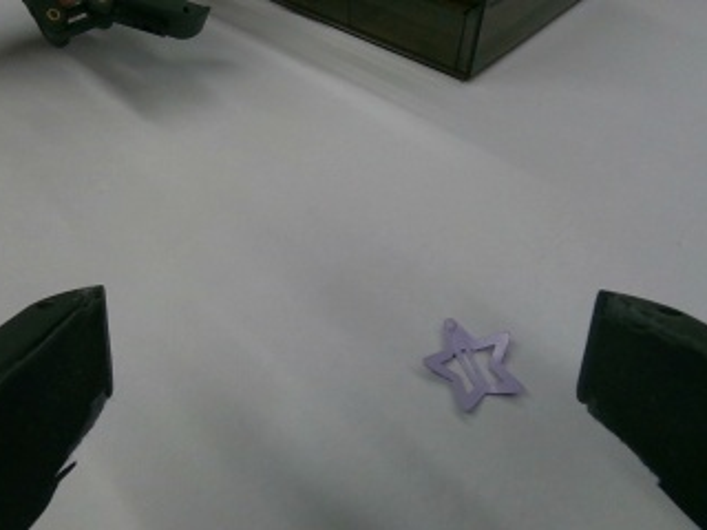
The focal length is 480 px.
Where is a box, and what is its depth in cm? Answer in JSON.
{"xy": [454, 34], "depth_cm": 22.6}
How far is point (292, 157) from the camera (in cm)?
21.3
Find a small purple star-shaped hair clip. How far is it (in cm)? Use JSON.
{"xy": [460, 345], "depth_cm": 15.1}
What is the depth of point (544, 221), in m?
0.178
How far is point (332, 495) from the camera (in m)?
0.129
